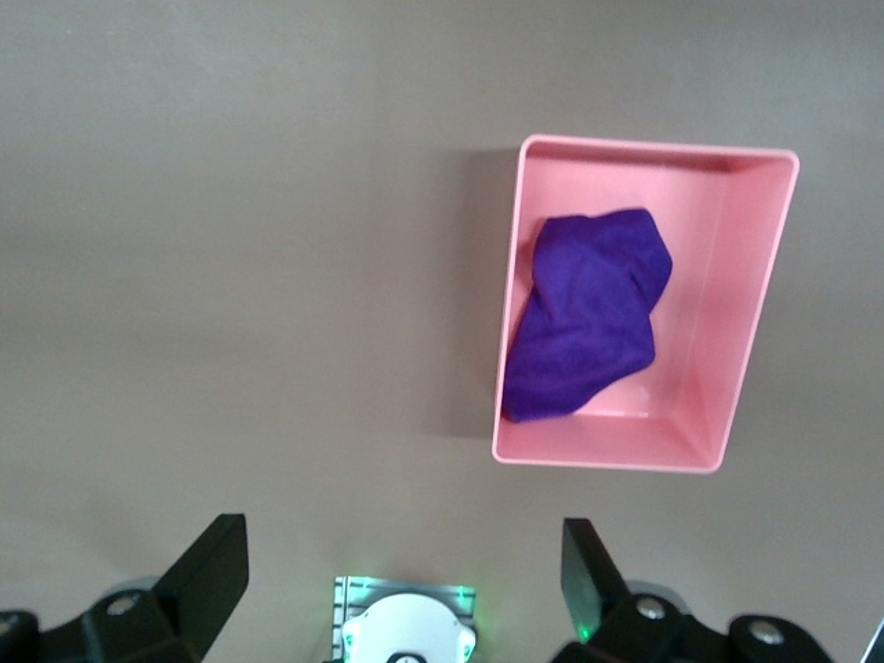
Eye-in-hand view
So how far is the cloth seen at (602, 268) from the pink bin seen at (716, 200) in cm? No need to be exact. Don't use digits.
Fourteen centimetres.

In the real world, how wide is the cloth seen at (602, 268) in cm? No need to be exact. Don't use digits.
Fourteen centimetres.

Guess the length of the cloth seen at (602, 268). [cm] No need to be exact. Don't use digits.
Twenty-three centimetres.

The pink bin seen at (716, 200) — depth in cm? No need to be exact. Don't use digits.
Fifty-six centimetres.

